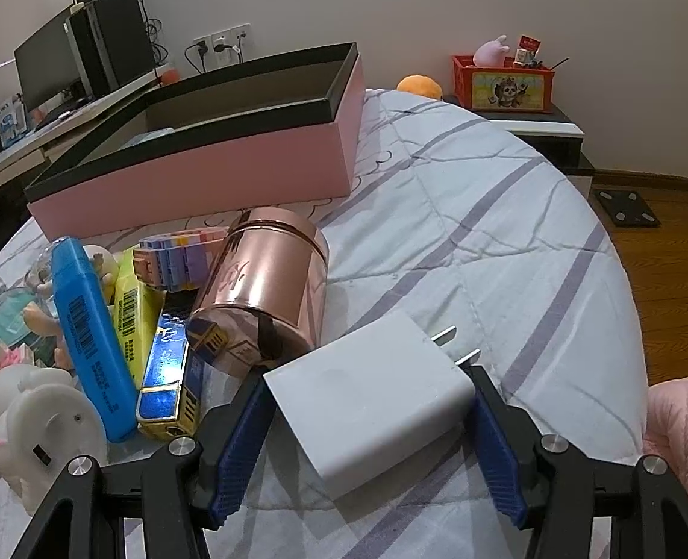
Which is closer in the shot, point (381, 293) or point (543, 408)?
point (543, 408)

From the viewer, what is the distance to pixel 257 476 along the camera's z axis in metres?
0.10

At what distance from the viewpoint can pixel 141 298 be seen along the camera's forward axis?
0.528 feet

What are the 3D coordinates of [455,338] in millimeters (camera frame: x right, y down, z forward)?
(40, 21, 128)

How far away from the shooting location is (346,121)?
214 millimetres

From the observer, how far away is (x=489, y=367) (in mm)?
116

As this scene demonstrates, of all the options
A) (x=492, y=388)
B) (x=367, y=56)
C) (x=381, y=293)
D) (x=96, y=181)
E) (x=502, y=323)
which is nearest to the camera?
(x=492, y=388)

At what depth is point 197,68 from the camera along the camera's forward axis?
4.031ft

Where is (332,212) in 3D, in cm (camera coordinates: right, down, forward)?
(-0.7, -3.6, 20.1)

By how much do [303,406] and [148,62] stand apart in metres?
1.54

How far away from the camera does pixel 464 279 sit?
14.8 cm

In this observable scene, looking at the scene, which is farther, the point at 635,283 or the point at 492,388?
the point at 635,283

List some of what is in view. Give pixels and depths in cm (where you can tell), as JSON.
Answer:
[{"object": "rose-gold tin", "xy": [264, 282], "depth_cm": 11.6}, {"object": "blue marker", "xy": [83, 331], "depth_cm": 12.6}, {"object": "white figurine", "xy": [41, 420]}, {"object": "white striped cover", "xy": [493, 227], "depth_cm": 16.8}, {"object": "red crate", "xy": [504, 89], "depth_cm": 100.4}, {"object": "yellow marker", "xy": [131, 312], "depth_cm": 15.6}]

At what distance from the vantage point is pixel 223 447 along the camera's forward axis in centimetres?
7.6

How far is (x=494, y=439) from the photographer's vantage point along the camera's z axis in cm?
7.8

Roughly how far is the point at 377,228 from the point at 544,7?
1.40 m

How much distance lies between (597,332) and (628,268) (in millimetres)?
1238

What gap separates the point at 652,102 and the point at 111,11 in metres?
2.16
